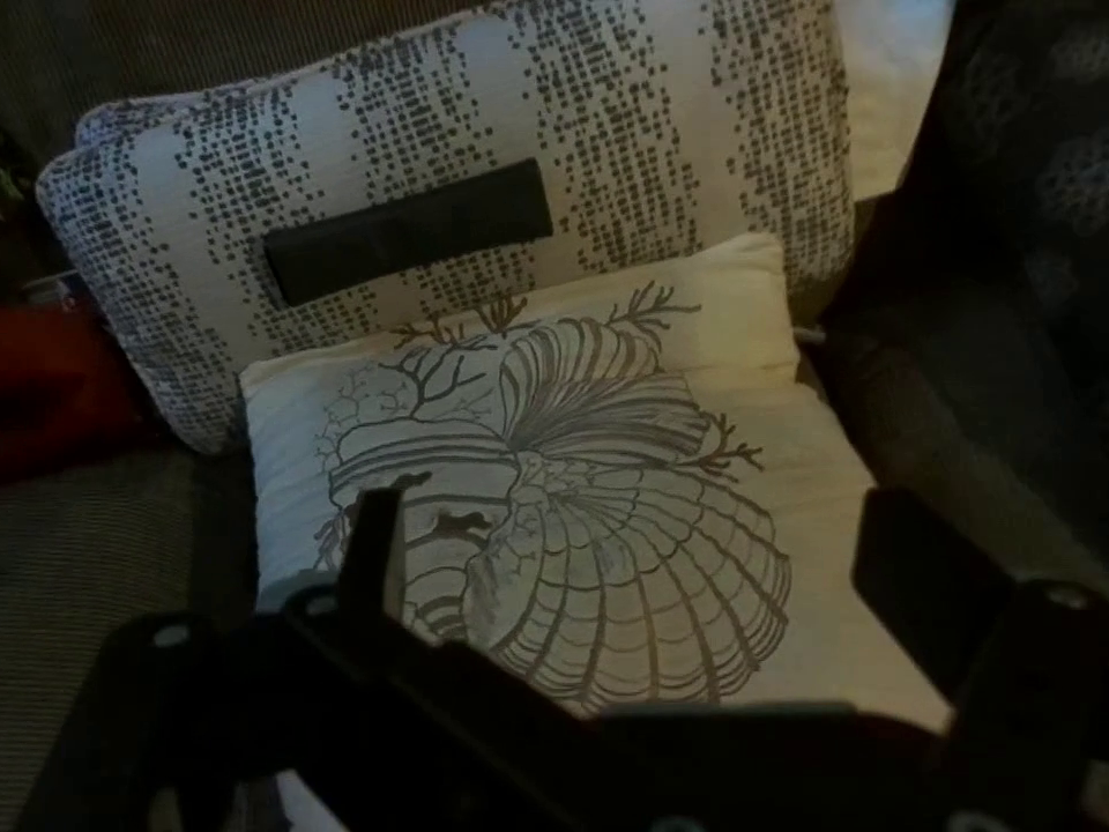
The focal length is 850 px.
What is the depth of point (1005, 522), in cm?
62.1
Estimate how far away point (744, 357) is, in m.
0.584
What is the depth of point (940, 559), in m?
0.133
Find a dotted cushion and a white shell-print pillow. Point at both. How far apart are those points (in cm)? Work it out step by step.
Dotted cushion: pixel (668, 99), depth: about 54.8 cm
White shell-print pillow: pixel (632, 477), depth: about 52.1 cm
Offset across the image: about 24.4 cm
Depth offset = 54.8 - 52.1 = 2.7 cm
Straight-line distance = sqrt(offset across the image^2 + depth offset^2) = sqrt(24.4^2 + 2.7^2) = 24.5 cm
